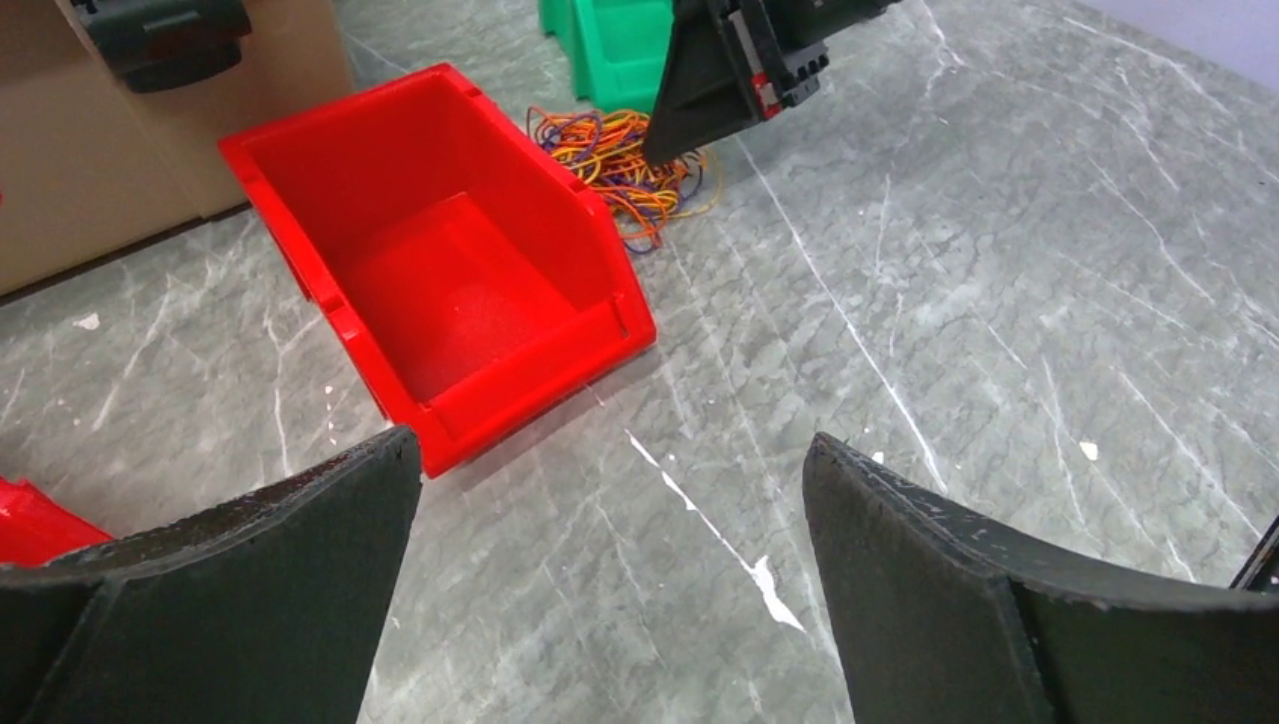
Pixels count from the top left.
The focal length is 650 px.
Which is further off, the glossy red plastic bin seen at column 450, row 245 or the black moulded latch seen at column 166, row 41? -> the glossy red plastic bin
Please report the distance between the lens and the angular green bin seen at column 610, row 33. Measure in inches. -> about 16.4 inches
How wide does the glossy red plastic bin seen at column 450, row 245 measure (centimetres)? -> about 11.8 centimetres
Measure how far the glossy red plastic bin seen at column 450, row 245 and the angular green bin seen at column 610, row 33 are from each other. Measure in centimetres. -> about 17.7 centimetres
